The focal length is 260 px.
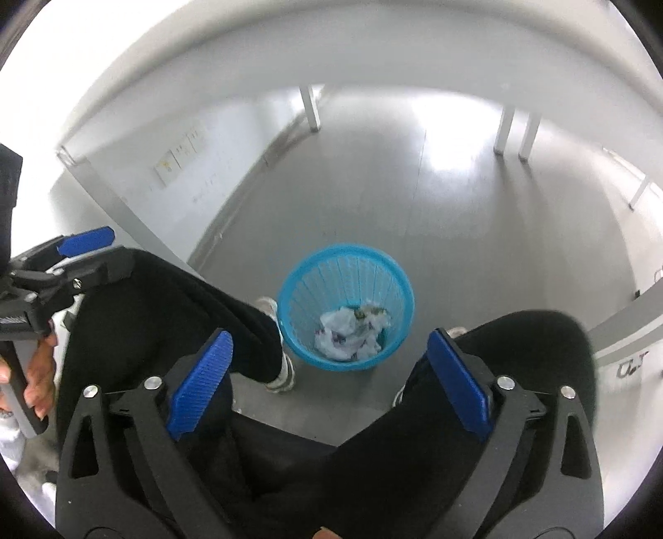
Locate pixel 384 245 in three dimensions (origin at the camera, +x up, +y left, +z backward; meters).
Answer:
(0.060, -0.181, -0.828)

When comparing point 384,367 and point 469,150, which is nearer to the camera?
point 384,367

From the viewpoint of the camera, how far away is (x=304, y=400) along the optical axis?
61.4cm

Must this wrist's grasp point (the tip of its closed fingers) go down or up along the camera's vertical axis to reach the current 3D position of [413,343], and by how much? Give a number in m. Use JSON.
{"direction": "down", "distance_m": 0.182}

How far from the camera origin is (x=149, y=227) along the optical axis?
65.5 centimetres

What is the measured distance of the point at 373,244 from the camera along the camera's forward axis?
837 mm

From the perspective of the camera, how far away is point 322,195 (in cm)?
100.1

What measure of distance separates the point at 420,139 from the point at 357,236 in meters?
0.70

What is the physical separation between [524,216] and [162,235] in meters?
1.34

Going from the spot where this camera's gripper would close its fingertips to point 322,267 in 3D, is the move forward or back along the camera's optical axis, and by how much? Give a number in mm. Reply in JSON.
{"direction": "forward", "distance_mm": 449}

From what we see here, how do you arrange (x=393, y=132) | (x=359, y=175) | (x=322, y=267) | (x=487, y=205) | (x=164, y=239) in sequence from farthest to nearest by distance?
(x=393, y=132), (x=359, y=175), (x=487, y=205), (x=164, y=239), (x=322, y=267)

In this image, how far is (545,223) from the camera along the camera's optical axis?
75.1 cm

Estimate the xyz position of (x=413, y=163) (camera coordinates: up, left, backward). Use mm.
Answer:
(441, -374, -1025)

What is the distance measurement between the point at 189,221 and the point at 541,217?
1.39 metres

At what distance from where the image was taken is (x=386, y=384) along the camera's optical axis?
1.977ft

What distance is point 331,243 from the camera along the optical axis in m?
0.87

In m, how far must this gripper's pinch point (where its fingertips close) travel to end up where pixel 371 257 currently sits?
0.42

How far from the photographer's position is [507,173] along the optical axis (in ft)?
3.02

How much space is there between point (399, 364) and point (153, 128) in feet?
3.26

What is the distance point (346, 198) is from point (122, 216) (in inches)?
30.49

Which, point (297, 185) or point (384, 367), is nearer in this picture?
point (384, 367)

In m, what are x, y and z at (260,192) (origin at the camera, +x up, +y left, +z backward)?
(0.317, 0.305, -1.079)

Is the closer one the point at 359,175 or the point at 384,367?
the point at 384,367

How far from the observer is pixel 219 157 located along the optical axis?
2.862 feet

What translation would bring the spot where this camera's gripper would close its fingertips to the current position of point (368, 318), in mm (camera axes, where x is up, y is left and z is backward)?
(-104, -99, -504)

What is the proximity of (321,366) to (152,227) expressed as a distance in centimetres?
67.2

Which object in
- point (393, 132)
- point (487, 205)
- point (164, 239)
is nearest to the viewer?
point (164, 239)
